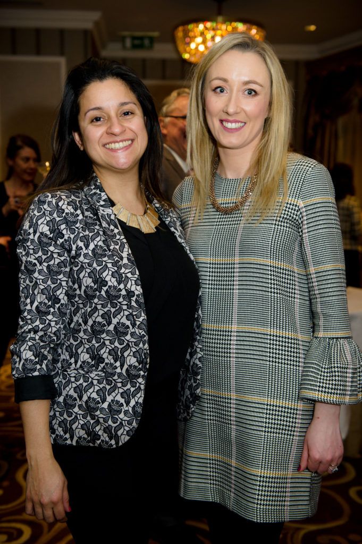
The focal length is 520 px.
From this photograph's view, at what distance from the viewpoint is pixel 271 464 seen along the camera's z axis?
130 centimetres

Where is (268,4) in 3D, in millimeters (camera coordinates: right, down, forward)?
(921, -2810, 5469)

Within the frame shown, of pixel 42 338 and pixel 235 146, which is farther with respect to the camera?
pixel 235 146

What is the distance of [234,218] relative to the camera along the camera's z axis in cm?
141

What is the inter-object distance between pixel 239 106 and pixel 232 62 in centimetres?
12

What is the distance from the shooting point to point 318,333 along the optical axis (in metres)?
1.29

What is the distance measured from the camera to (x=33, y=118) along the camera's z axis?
20.6 feet

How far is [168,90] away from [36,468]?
6.90m

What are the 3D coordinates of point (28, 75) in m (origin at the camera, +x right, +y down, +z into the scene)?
(-1.82, -2.34, 6.21)

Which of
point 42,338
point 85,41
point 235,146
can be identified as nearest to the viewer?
point 42,338

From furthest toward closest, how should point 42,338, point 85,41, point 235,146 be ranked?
point 85,41
point 235,146
point 42,338

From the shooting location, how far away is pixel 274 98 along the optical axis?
1405 millimetres

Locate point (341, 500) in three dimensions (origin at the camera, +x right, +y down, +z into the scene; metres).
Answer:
(0.76, 1.09, 2.48)

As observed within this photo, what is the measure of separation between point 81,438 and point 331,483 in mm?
1869

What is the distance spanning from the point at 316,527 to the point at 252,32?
3.56 m

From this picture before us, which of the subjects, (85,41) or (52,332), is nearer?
(52,332)

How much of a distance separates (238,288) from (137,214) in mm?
359

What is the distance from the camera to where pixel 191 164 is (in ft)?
5.38

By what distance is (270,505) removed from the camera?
51.0 inches

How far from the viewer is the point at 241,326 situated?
1336 millimetres

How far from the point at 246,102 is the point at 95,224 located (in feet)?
1.71

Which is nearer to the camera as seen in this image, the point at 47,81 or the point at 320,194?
the point at 320,194

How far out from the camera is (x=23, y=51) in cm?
618
